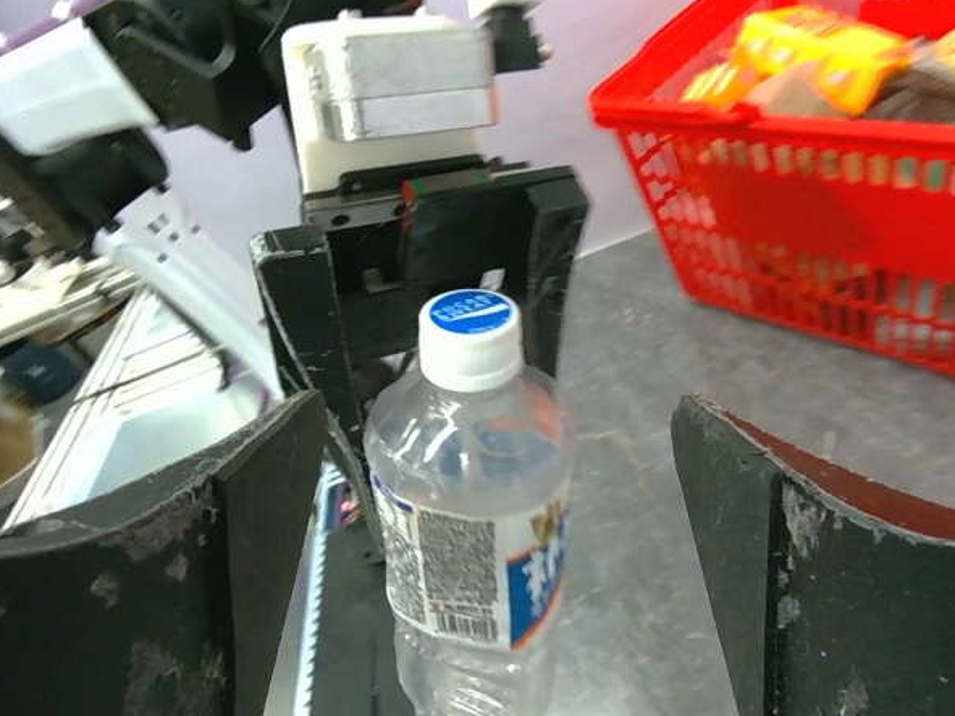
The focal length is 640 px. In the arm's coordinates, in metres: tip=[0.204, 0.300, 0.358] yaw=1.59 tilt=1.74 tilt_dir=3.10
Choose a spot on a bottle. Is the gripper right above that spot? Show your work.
Bottle: at (471, 433)
Where the gripper would land: below the picture
Gap right in the picture ≈ -0.019 m
Gap up in the picture ≈ 0.021 m
Picture right, in the arm's axes = (cos(yaw), sin(yaw)) = (cos(1.59), sin(1.59)) = (-0.019, 1.000)
Picture up, in the arm's axes = (-sin(yaw), cos(yaw)) = (-1.000, -0.019)
Move = gap right × picture right + gap up × picture up = -0.019 × (-0.019, 1.000) + 0.021 × (-1.000, -0.019) = (-0.021, -0.019) m
New position = tip + move = (0.204, 0.300) + (-0.021, -0.019) = (0.183, 0.281) m
Length of the move = √((-0.021)² + (-0.019)²) = 0.028 m
Lined up (within 0.02 m)? 0.028 ≥ 0.02, so no
